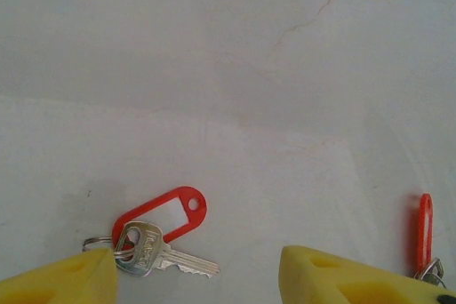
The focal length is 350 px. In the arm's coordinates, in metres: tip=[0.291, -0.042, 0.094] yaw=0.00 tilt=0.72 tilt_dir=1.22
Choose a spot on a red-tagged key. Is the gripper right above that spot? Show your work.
Red-tagged key: at (160, 250)
Going straight down, the gripper lands at: (151, 242)
Offset right in the picture ≈ 0.005 m
Offset up in the picture ≈ -0.004 m
Picture right, in the arm's axes = (cos(yaw), sin(yaw)) = (cos(0.00), sin(0.00)) = (1.000, 0.000)
Picture up, in the arm's axes = (-sin(yaw), cos(yaw)) = (0.000, 1.000)
Move = offset right * picture right + offset up * picture up = 0.005 * (1.000, 0.000) + (-0.004) * (0.000, 1.000) = (0.005, -0.004) m
New position = tip + move = (0.291, -0.042) + (0.005, -0.004) = (0.296, -0.046) m
Length of the move = sqrt(0.005^2 + (-0.004)^2) = 0.006 m
Lined up (within 0.02 m)? 0.006 < 0.02, so yes
